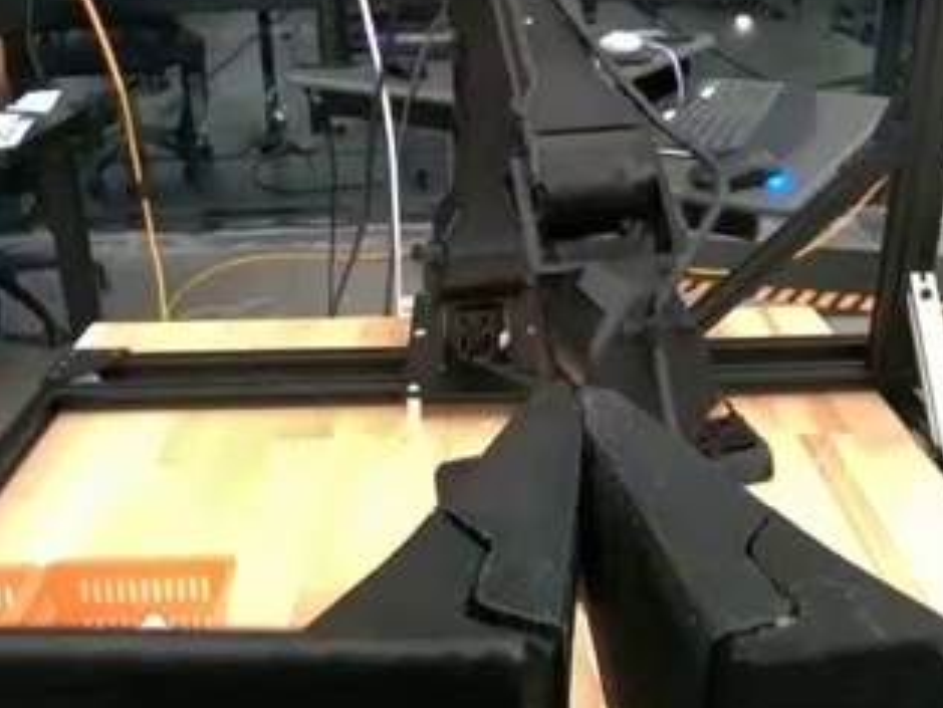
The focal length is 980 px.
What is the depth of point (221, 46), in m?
3.370
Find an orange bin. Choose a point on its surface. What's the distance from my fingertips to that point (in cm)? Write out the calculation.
Where the fingertips would meet: at (578, 436), depth ≈ 11.0 cm
Orange bin: at (106, 595), depth ≈ 56.1 cm
Ahead = object depth - fingertip depth = 56.1 - 11.0 = 45.1 cm
Right of the fingertips ≈ -23.0 cm
Down from the fingertips ≈ 17.1 cm
Distance = sqrt(ahead^2 + right^2 + down^2) = sqrt(45.1^2 + (-23.0)^2 + 17.1^2) = 53.4 cm
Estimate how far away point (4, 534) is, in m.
0.671
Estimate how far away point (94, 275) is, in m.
2.300
